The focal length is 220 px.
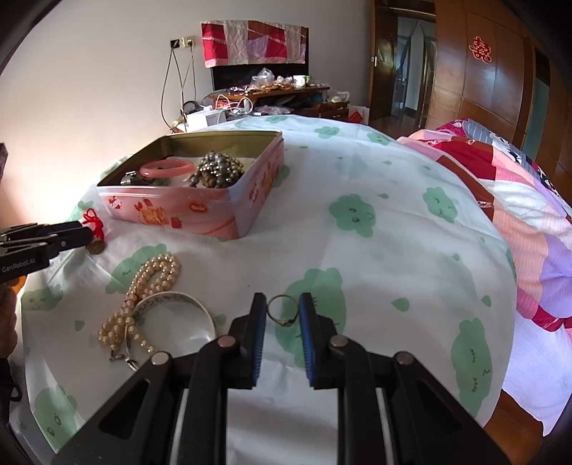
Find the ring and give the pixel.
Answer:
(283,311)

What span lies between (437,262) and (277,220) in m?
0.145

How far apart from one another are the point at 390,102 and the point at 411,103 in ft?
4.314

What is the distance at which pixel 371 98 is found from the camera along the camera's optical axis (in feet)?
7.688

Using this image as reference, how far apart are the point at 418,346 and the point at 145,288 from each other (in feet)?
0.632

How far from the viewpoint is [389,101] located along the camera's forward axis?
2.731 m

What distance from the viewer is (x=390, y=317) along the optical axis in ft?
0.401

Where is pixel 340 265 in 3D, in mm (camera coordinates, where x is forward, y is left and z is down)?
(154, -44, 16)

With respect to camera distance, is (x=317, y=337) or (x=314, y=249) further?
(x=314, y=249)

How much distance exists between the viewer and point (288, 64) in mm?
1322

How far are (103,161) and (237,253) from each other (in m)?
1.517

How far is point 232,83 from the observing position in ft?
3.954

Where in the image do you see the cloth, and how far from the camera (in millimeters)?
(393, 250), 160 millimeters

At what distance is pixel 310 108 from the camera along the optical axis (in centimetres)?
145.9

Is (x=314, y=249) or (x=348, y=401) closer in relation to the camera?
(x=348, y=401)

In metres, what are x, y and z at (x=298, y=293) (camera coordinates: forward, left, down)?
(0.142, -0.012, 0.033)

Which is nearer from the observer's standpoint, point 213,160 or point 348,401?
point 348,401

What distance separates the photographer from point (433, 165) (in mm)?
260

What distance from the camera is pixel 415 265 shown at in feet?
0.485
